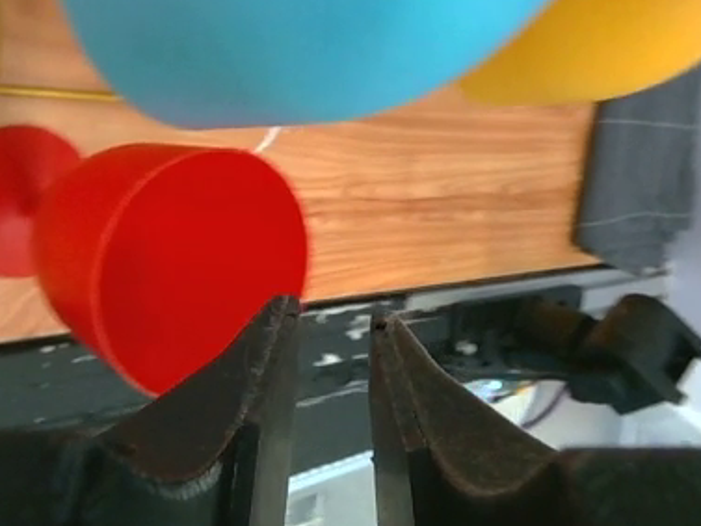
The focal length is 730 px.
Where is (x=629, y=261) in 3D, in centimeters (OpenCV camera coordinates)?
(28.8, -0.2, 75.7)

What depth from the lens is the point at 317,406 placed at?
0.51 metres

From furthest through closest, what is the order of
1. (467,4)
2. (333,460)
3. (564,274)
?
(564,274) > (333,460) > (467,4)

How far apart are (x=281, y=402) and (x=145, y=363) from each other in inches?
5.54

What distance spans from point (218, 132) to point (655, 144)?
0.50 meters

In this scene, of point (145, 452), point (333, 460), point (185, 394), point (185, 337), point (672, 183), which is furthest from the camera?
point (672, 183)

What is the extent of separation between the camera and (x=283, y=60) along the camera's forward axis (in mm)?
143

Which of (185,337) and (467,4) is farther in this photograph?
(185,337)

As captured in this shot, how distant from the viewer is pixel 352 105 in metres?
0.15

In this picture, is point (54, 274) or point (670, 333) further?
point (670, 333)

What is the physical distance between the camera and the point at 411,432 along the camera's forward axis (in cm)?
8.7

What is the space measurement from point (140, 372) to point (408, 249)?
12.94 inches

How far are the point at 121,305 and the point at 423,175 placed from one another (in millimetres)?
310

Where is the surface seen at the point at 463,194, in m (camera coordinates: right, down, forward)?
(0.090, -0.055, 0.577)

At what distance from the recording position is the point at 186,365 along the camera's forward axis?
259mm

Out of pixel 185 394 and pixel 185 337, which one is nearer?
pixel 185 394

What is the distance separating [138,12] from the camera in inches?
5.96

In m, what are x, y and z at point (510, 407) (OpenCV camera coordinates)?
(0.149, 0.135, 0.687)

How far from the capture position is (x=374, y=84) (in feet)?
0.48

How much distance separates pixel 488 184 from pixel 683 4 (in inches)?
15.45

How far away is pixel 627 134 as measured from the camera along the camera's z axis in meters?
0.70

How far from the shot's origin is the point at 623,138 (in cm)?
69.6

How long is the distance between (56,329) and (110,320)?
0.398ft
